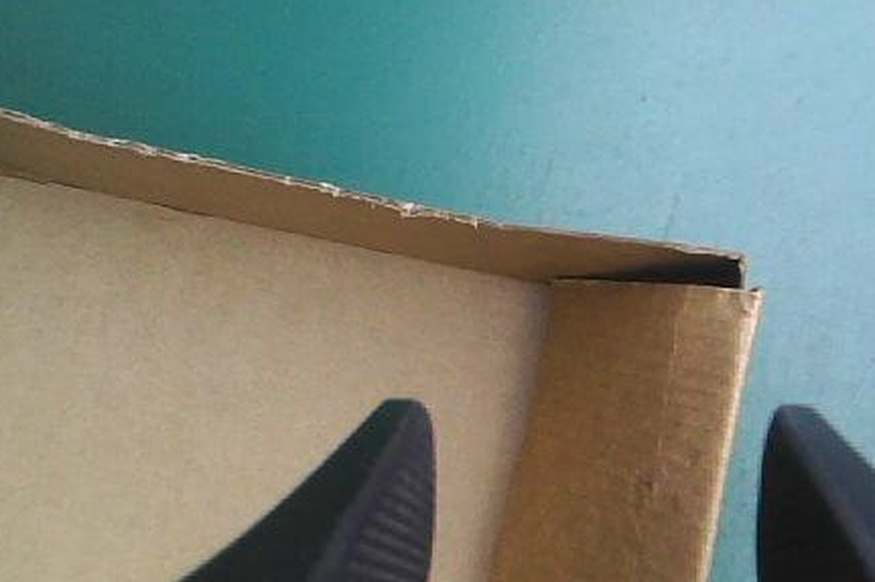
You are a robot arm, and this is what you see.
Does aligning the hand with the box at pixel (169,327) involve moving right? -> No.
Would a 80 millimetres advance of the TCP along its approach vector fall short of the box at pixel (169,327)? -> Yes.
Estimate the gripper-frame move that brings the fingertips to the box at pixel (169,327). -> Left by 135 millimetres, down by 76 millimetres, forward by 185 millimetres.
